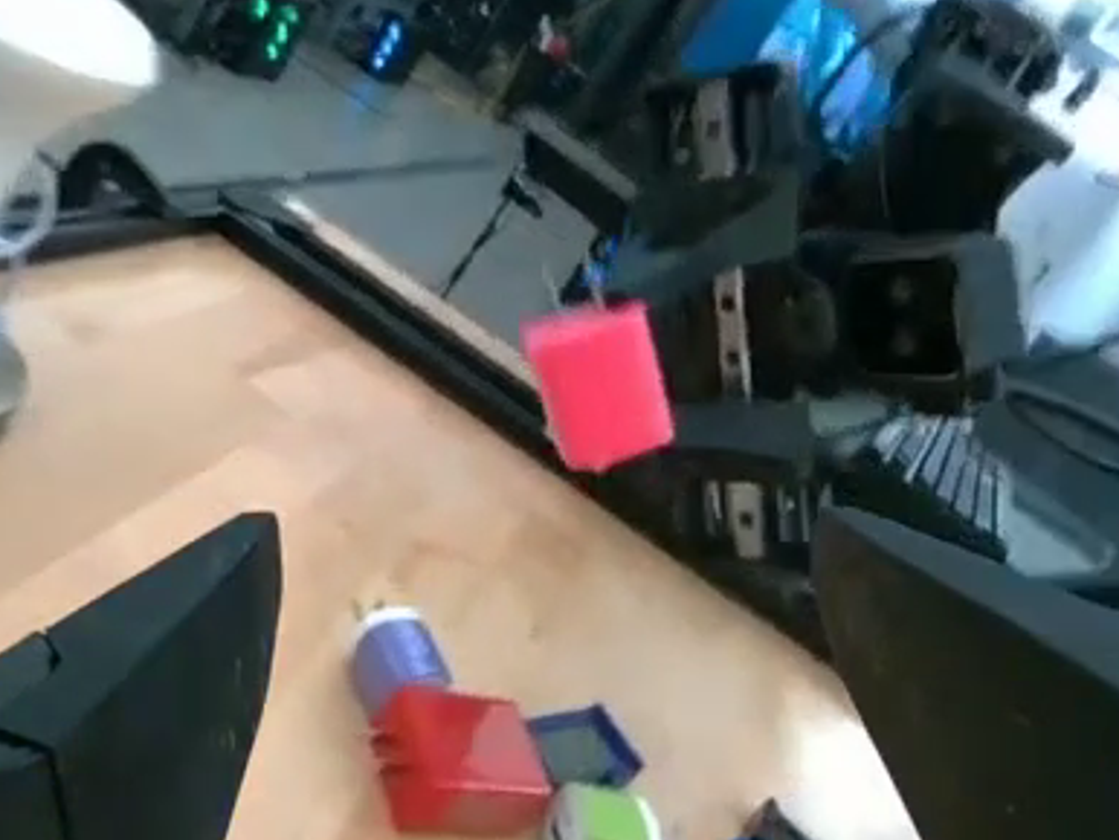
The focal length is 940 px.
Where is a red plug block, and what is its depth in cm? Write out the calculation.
Location: (453, 742)
Edge pixels: (378, 760), (540, 760)
Size in the image = 540 - 378 = 162 px
Actual size ≈ 6.1 cm
Depth = focal length * actual size / size in the image = 940 * 6.1 / 162 = 35.4 cm
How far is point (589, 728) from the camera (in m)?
0.411
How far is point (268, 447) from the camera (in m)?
0.485
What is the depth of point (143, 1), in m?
4.296
